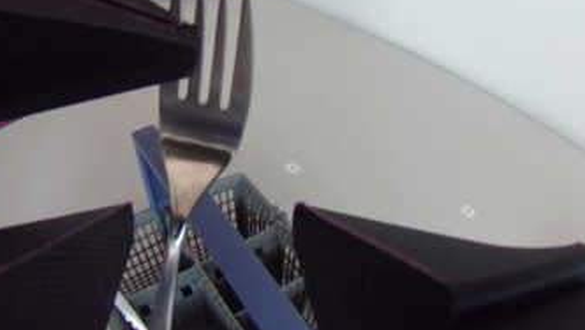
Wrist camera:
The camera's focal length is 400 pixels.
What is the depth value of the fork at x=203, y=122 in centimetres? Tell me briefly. The camera sees the fork at x=203, y=122 at a depth of 10.9 centimetres.
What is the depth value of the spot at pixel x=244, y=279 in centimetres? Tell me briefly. The camera sees the spot at pixel x=244, y=279 at a depth of 16.6 centimetres.
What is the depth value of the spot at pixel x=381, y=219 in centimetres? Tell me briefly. The camera sees the spot at pixel x=381, y=219 at a depth of 46.2 centimetres.
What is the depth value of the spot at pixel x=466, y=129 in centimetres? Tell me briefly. The camera sees the spot at pixel x=466, y=129 at a depth of 57.7 centimetres.
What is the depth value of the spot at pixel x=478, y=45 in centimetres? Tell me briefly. The camera sees the spot at pixel x=478, y=45 at a depth of 62.8 centimetres.
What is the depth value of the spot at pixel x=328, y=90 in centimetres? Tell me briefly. The camera sees the spot at pixel x=328, y=90 at a depth of 63.6 centimetres.
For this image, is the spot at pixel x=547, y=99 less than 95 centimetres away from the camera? yes
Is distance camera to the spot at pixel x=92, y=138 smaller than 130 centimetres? yes
